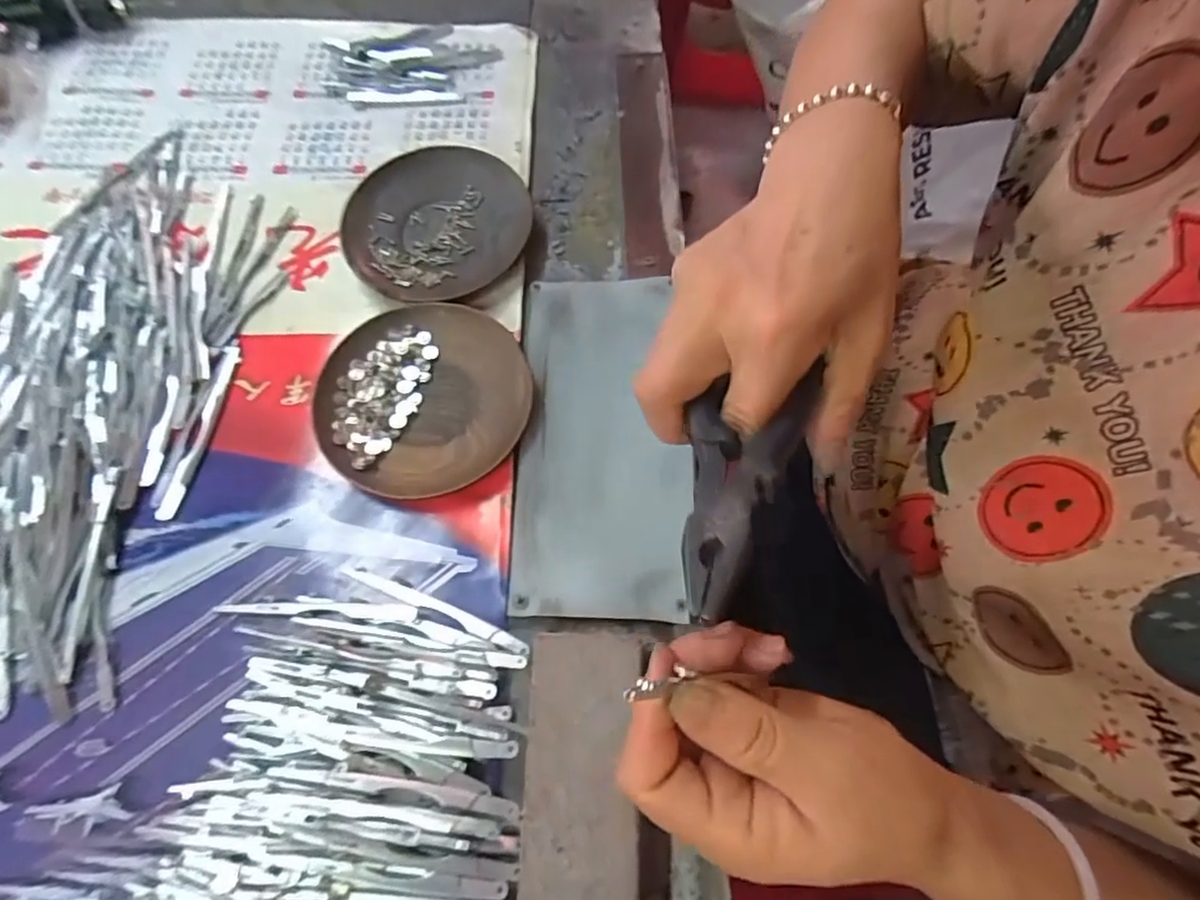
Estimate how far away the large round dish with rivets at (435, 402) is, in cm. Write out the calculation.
Opposite edges: (312, 402), (533, 402)
Actual size ≈ 12.2 cm
Size in the image = 533 − 312 = 221 px
Focal length ≈ 600 px
Distance = focal length × actual size ÷ size in the image = 600 × 12.2 ÷ 221 = 33.1 cm
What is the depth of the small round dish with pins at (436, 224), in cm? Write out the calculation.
Opposite edges: (340, 223), (532, 223)
Actual size ≈ 12.1 cm
Size in the image = 532 − 340 = 192 px
Distance = focal length × actual size ÷ size in the image = 600 × 12.1 ÷ 192 = 37.8 cm
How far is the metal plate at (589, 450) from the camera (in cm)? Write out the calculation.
Opposite edges: (612, 280), (598, 620)
Actual size ≈ 18.5 cm
Size in the image = √((612 − 598)² + (620 − 280)²) = 340 px
Distance = focal length × actual size ÷ size in the image = 600 × 18.5 ÷ 340 = 32.6 cm
